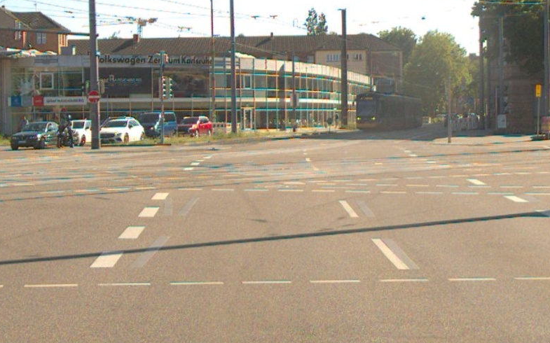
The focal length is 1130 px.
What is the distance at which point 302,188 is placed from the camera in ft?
76.7

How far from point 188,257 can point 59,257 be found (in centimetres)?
148

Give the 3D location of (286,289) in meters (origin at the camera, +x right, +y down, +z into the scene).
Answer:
(0.10, 1.05, 10.61)

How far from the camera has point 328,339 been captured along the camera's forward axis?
814cm

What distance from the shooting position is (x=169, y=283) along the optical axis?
35.9ft

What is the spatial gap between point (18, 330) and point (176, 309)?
150 cm

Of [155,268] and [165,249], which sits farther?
[165,249]

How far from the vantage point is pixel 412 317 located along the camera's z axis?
29.9ft

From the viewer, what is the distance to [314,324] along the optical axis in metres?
8.77

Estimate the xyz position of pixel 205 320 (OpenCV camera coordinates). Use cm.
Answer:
(-54, 111, 884)

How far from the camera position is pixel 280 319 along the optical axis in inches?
353

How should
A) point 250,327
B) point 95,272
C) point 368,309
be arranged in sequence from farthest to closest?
point 95,272 > point 368,309 > point 250,327

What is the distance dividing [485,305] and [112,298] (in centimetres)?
325

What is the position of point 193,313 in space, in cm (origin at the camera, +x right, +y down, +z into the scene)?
(-67, 111, 934)

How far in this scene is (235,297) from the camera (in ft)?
33.3

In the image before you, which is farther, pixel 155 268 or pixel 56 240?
pixel 56 240

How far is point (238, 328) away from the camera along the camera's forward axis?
28.0 ft

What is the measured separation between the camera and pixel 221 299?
9938mm

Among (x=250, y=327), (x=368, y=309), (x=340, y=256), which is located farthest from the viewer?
(x=340, y=256)

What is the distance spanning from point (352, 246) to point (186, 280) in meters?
3.58

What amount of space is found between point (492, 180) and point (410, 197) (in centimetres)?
480

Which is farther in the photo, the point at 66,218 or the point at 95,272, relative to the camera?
the point at 66,218

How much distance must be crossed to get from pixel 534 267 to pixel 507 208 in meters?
7.28
